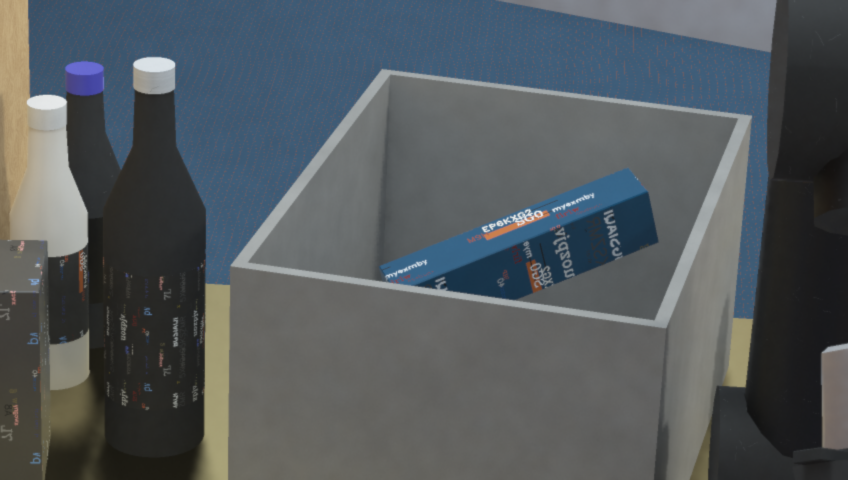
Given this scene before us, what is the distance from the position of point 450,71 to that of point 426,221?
10.192 ft

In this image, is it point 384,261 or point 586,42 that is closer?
point 384,261

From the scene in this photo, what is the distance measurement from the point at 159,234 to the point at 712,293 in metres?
0.413

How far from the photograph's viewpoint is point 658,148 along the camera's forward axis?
222.2 centimetres

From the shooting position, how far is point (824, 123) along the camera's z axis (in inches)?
52.62

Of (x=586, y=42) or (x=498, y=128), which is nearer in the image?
(x=498, y=128)

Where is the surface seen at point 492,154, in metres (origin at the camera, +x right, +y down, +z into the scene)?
(0.055, -0.069, 2.259)

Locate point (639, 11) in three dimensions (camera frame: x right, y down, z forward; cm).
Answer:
(43.3, -45.9, 564.5)

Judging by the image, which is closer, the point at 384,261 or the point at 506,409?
the point at 506,409

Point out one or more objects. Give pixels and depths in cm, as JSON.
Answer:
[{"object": "bottle", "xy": [65, 233], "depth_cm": 215.7}]

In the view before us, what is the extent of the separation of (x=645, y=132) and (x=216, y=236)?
97.67 inches

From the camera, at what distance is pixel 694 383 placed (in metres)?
2.059

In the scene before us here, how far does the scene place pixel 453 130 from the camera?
88.96 inches

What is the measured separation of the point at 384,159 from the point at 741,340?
337 millimetres

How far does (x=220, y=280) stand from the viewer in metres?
4.489

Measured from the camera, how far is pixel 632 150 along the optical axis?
2.228 metres

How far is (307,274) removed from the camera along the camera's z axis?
1901 mm

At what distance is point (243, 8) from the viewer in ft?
18.602
